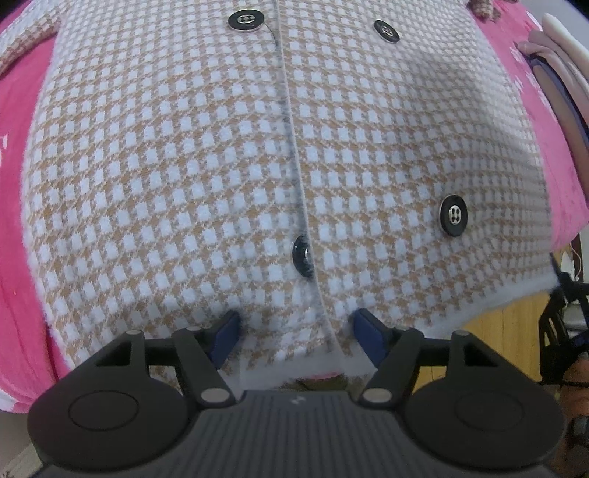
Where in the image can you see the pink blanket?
(15,220)

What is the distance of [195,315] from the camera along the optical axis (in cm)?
11.9

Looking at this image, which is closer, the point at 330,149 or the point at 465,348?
the point at 465,348

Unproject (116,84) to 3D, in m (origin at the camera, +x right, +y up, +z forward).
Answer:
(-0.102, 0.094, 0.109)

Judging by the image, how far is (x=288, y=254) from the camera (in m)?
0.128

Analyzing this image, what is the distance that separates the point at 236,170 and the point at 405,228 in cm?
9.3

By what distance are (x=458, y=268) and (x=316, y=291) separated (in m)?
0.092

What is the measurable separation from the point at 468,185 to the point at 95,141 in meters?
0.222

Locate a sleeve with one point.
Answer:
(26, 44)

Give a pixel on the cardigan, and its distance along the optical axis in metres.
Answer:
(220, 165), 0.122 metres

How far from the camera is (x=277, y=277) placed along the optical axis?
0.128 meters

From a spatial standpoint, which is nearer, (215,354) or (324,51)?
(215,354)

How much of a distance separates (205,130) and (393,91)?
0.381 ft

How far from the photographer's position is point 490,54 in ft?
0.554

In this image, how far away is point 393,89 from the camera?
14.5 centimetres

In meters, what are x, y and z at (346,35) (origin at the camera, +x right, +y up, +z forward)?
(0.033, 0.142, 0.139)

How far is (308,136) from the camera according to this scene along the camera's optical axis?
12.8 centimetres

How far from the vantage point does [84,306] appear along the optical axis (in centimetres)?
10.5

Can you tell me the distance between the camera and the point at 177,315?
0.116 m

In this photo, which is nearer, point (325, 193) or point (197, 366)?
point (197, 366)
